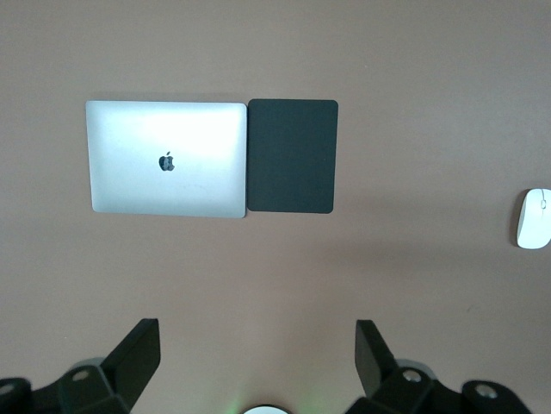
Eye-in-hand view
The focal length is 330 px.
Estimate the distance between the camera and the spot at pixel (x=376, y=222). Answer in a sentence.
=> The spot at pixel (x=376, y=222) sits about 63.8 centimetres away.
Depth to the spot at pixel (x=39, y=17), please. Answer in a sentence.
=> It's about 60.6 centimetres away.
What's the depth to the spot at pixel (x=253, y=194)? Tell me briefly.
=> About 63.9 centimetres from the camera.
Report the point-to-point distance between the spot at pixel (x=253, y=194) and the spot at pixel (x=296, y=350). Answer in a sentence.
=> They're about 33.7 centimetres apart.
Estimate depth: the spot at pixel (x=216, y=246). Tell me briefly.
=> Around 66.2 centimetres.
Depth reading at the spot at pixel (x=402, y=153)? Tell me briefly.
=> Depth: 61.4 centimetres.
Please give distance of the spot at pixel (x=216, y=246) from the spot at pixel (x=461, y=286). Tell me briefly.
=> Roughly 49.0 centimetres.
